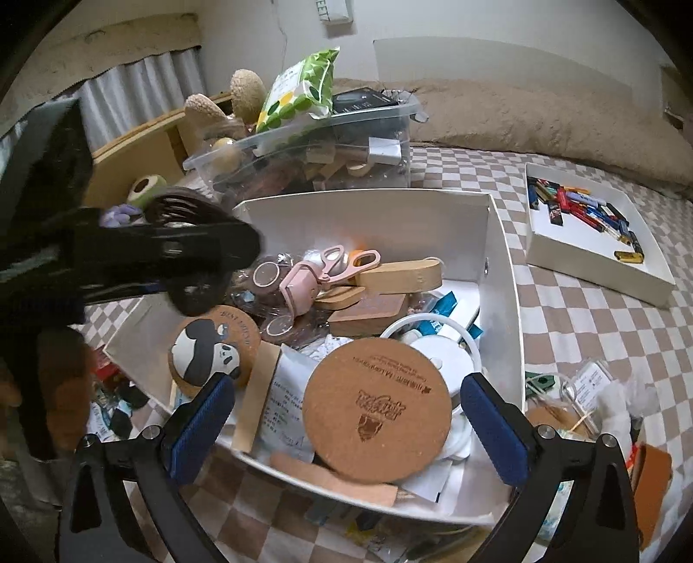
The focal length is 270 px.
d(point 222,482, point 437,238) (mm)	327
point 354,219 / point 437,108 distance (mm)	673
distance camera to point 306,502 (mm)	167
closer: point 198,227 or point 222,482	point 198,227
estimated 3D distance, point 174,273 to point 306,502 (mm)	196
point 437,238 depth estimate (mm)	276
point 354,219 z-depth (mm)	295
farther object (point 437,108 | point 174,273)	point 437,108
